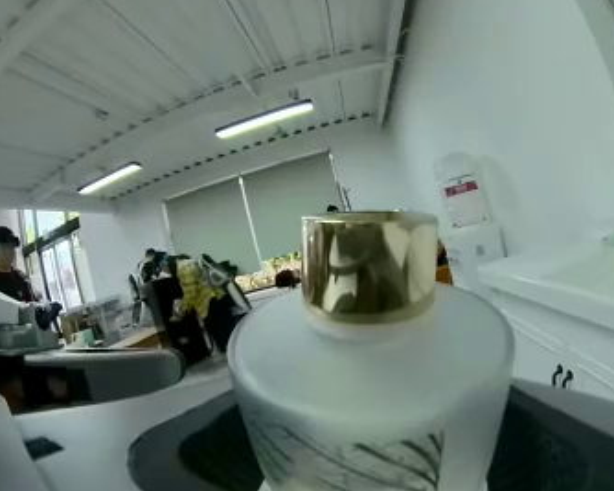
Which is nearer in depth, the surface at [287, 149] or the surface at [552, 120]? The surface at [552, 120]
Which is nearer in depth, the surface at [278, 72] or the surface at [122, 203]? The surface at [278, 72]
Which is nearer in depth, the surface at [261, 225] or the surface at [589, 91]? The surface at [589, 91]
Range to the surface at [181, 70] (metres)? 2.50 meters
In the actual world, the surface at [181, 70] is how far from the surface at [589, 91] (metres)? 3.17 meters
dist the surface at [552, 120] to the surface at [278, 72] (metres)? 2.81 meters
